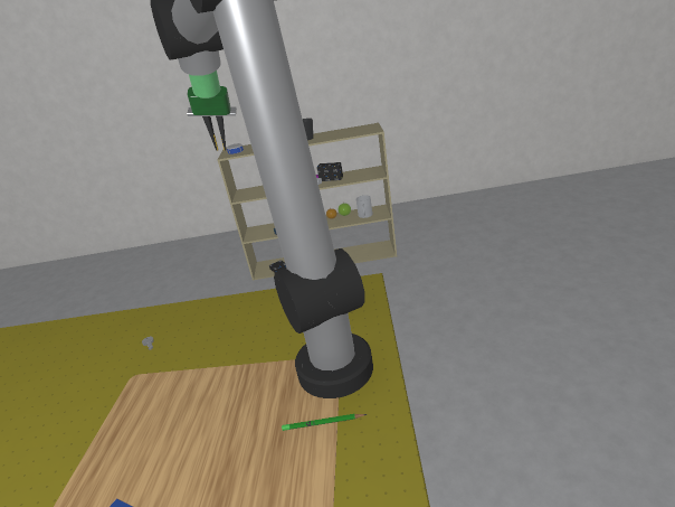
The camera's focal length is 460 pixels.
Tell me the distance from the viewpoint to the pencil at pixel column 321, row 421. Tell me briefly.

The pencil at pixel column 321, row 421 sits about 63.7 centimeters away.

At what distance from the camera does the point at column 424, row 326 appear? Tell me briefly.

I'd estimate 215.5 centimeters.

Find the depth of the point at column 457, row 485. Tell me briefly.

The depth is 145.2 centimeters.

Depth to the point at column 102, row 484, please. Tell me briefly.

61.3 centimeters from the camera.

